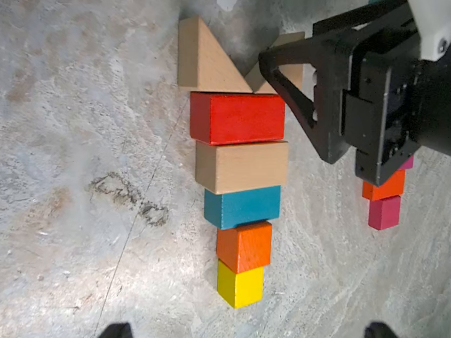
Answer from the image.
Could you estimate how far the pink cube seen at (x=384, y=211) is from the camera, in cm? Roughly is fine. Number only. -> 35
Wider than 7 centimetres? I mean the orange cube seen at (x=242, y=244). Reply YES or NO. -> NO
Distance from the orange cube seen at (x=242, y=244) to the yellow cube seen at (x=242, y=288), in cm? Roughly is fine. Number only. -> 3
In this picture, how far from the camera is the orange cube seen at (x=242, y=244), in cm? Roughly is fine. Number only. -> 25
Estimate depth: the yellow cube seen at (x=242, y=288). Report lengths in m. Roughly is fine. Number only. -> 0.25
